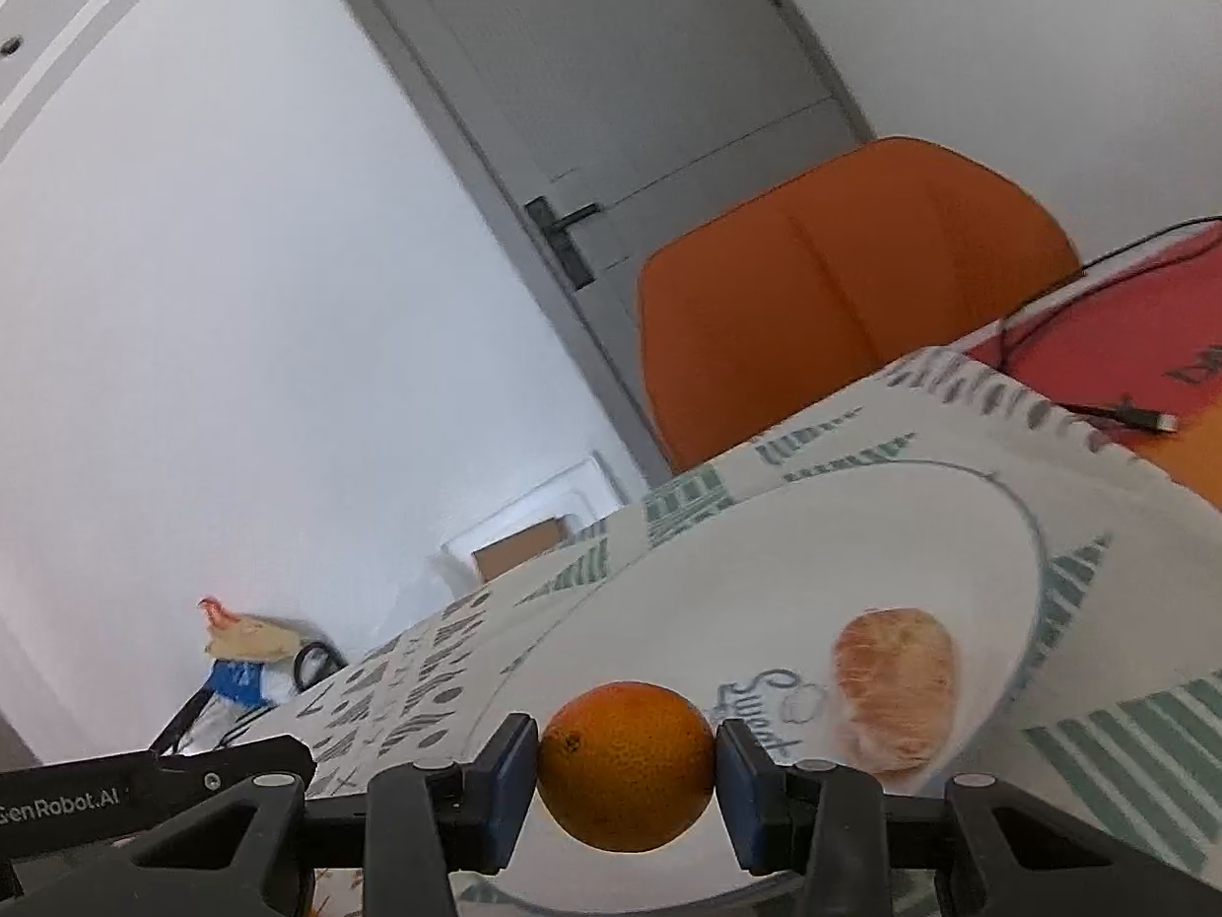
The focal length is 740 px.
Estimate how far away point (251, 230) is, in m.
1.544
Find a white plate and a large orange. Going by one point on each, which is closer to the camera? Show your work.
White plate: at (732, 613), depth ≈ 29.4 cm
Large orange: at (628, 751), depth ≈ 12.4 cm
Compare the depths: 12.4 < 29.4
Answer: large orange
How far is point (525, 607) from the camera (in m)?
0.466
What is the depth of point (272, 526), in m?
1.838
